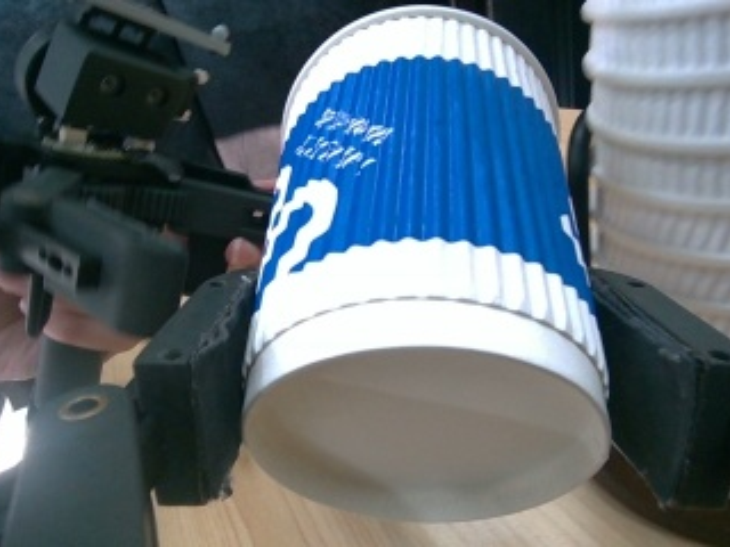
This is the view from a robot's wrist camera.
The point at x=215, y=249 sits 203 mm from the camera.
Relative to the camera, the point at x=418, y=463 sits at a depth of 82 mm.
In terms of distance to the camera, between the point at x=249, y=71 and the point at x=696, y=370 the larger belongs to the point at x=249, y=71.
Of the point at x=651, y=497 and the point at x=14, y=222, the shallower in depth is the point at x=14, y=222.
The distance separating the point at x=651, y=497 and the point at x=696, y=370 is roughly 129 mm.
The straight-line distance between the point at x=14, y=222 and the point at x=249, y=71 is 1153 mm.
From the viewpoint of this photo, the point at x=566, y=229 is 82 mm away.
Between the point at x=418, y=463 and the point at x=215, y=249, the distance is 146 mm.
